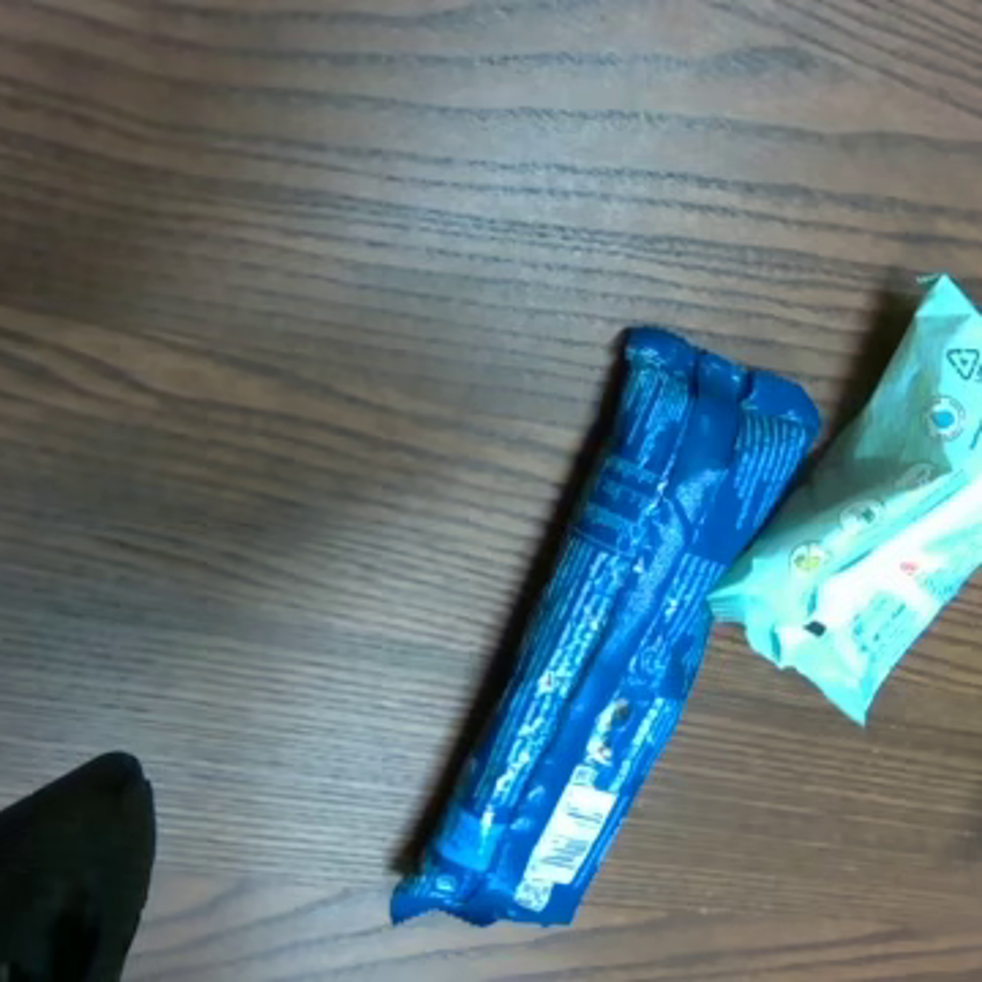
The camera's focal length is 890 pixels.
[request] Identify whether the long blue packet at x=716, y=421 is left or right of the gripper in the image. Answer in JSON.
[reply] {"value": "right"}
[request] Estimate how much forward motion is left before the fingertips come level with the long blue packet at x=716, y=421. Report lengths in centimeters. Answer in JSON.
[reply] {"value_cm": 15.8}
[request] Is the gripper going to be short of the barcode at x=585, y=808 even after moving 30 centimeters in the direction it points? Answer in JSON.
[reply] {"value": false}
